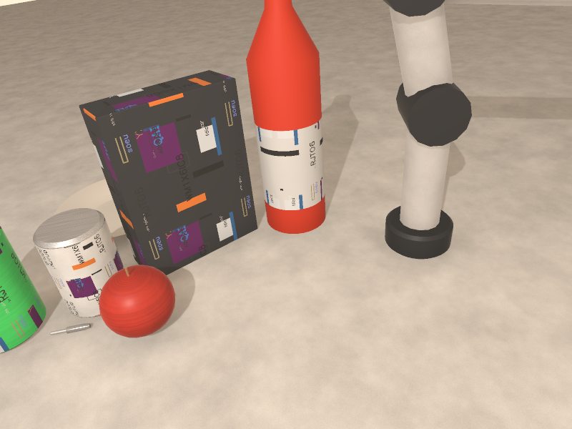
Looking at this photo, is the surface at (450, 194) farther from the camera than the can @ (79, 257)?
Yes.

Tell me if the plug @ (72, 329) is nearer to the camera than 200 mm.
No.

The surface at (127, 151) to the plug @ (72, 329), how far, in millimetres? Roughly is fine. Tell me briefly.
About 209 mm apart.

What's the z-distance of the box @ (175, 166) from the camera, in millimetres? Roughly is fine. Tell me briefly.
Maybe 491 mm.

